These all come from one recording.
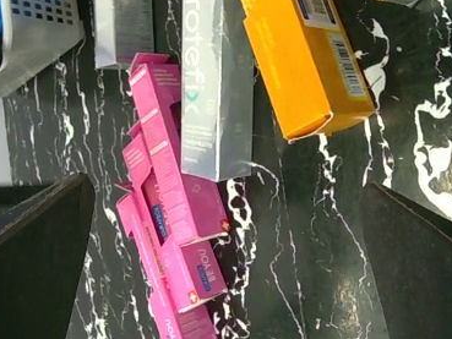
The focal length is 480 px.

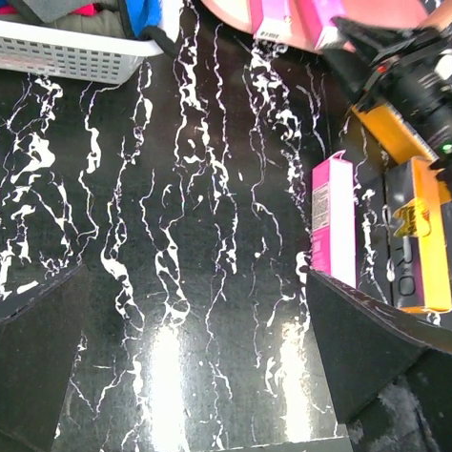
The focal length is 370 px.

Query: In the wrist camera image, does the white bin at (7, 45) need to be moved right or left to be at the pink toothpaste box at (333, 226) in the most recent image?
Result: right
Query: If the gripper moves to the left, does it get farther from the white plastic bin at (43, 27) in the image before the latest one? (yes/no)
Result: no
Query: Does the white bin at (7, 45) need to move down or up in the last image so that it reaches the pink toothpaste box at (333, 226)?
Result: down
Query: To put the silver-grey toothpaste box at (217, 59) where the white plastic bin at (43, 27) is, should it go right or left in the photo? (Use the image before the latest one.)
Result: left
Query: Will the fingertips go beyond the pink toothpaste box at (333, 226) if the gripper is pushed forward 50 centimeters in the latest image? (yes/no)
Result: yes
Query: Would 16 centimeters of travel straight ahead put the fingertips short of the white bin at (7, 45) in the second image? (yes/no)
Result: yes
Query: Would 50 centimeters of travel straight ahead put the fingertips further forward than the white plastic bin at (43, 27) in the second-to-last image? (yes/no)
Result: yes
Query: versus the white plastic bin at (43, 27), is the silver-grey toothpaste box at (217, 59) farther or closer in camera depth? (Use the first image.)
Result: closer
